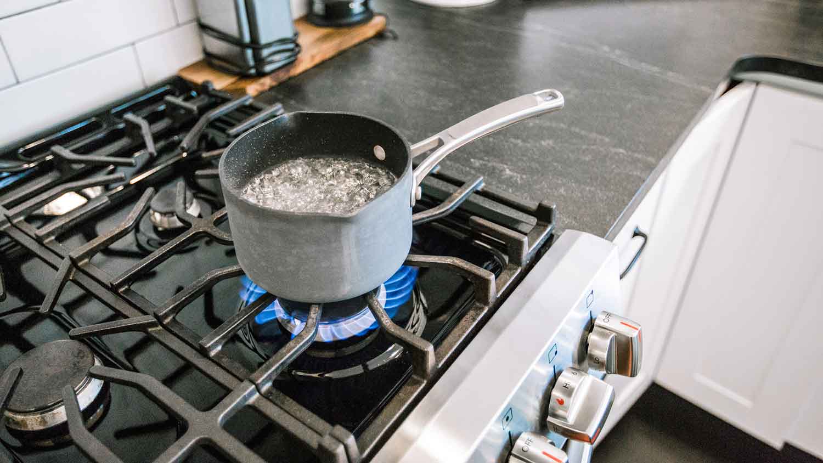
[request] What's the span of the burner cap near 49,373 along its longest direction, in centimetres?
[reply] 8.7
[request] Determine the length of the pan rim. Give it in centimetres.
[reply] 15.6
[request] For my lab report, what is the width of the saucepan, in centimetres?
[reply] 15.9
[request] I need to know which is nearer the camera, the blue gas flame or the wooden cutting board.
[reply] blue gas flame
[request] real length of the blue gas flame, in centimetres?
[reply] 15.2
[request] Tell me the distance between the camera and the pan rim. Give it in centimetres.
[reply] 62.6
